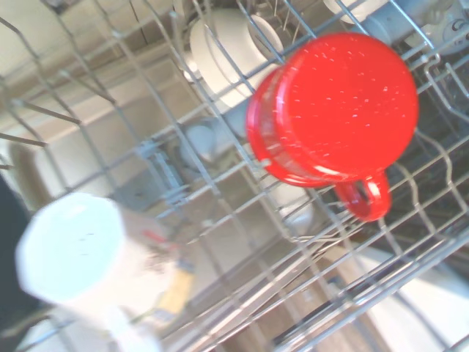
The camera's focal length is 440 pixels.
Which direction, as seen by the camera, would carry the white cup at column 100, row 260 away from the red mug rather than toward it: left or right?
left
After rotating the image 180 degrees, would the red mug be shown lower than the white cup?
yes
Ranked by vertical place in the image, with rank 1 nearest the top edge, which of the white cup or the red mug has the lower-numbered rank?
the red mug
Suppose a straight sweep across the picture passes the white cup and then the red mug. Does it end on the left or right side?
right
